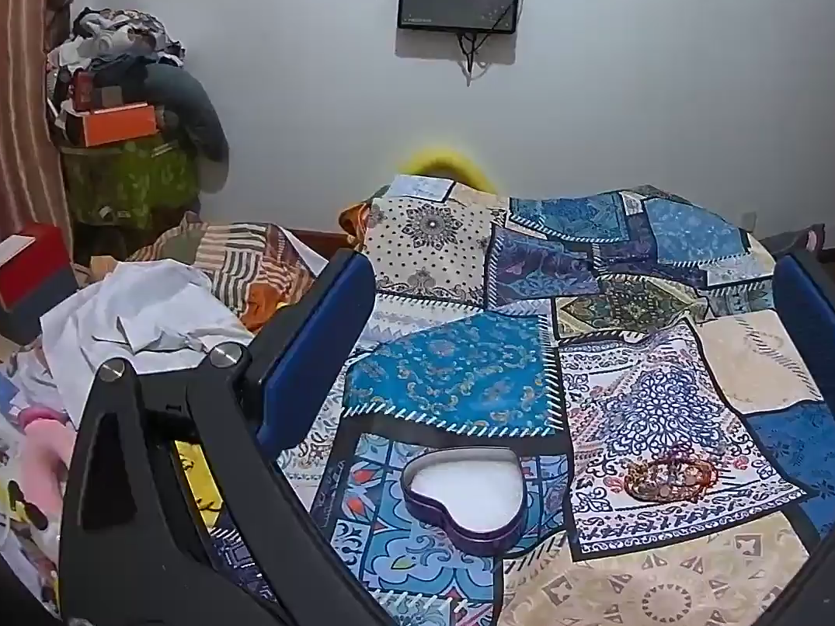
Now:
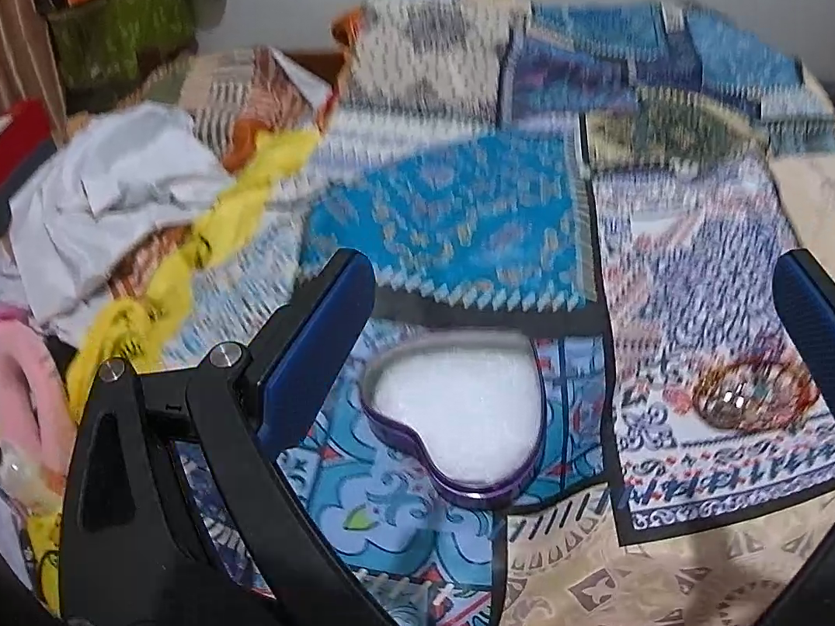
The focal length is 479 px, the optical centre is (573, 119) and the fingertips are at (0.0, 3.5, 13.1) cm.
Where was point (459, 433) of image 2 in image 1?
[467, 504]
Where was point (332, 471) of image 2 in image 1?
[381, 536]
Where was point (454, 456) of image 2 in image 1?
[464, 517]
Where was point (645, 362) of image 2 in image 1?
[592, 463]
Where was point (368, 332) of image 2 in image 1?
[401, 452]
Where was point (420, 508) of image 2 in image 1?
[444, 555]
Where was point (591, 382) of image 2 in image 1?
[558, 480]
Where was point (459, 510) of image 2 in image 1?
[470, 556]
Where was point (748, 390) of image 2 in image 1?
[664, 478]
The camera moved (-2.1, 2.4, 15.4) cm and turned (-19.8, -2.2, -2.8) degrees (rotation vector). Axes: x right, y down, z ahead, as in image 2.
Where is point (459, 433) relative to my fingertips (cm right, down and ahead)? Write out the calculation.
In image 1: (467, 504)
Lens distortion: too large to triangulate
Depth by eye ≈ 19.2 cm
Right of the camera ≈ -5.6 cm
Down from the camera ≈ 15.4 cm
From the fingertips = (right, down, depth) − fingertips = (-5.6, 15.4, 19.2) − (0.0, 3.5, 13.1) = (-5.6, 11.9, 6.1) cm
Would closing now pinch that exact spot? no
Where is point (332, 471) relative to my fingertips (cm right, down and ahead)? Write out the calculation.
In image 1: (381, 536)
Lens distortion: too large to triangulate
Depth by eye ≈ 17.3 cm
Right of the camera ≈ -12.5 cm
Down from the camera ≈ 18.2 cm
From the fingertips = (right, down, depth) − fingertips = (-12.5, 18.2, 17.3) − (0.0, 3.5, 13.1) = (-12.5, 14.7, 4.2) cm
Would closing now pinch that exact spot? no
